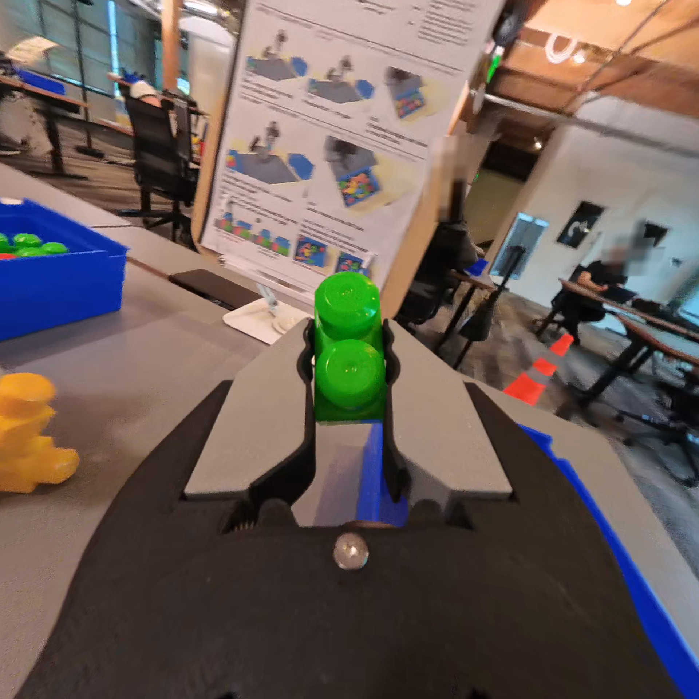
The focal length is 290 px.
How far apart are the spot at (685,178) and the spot at (308,207) in real space, point to point, in meters? Tell me briefly.
Answer:
7.52 metres
The spot at (580,308) and the spot at (577,380): which one is nearer to the camera? Tell me briefly.
Answer:
The spot at (577,380) is closer to the camera.
I'd like the distance from the camera to the spot at (308,207). (Unit: meters) Tell me briefly.
Answer:
About 0.40 metres.
is the spot at (89,79) further away than 8 metres from cam
Answer:
No
Can you tell me which is farther away, the spot at (40,379) or the spot at (183,554)? Tell me briefly.
Answer:
The spot at (40,379) sits farther back.
How far is the spot at (580,308) away from the spot at (40,379), in meters? Tell me briefly.
Answer:
I'd say 4.81 metres.
